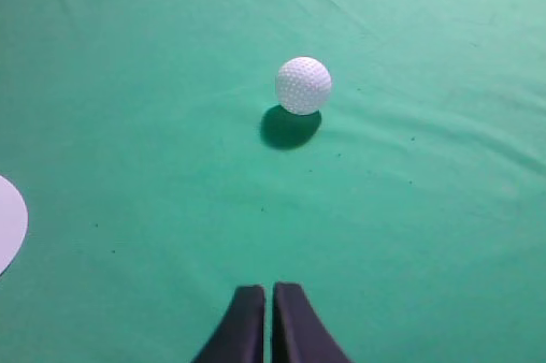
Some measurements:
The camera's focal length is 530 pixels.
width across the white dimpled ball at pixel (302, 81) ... 3.8 cm
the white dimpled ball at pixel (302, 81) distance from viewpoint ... 35.7 cm
